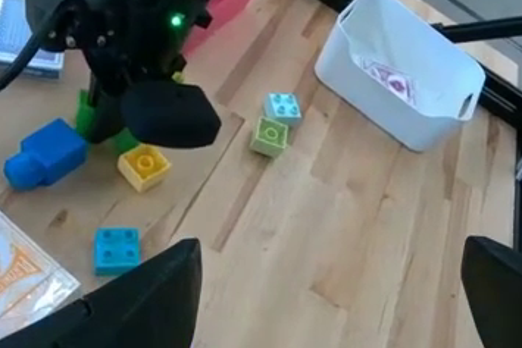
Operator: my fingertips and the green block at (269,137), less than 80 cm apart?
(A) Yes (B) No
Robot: A
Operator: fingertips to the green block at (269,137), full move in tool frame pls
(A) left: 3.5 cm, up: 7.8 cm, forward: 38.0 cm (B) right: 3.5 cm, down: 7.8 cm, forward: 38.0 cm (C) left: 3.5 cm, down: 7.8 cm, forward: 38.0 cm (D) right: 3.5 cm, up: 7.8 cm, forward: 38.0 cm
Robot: C
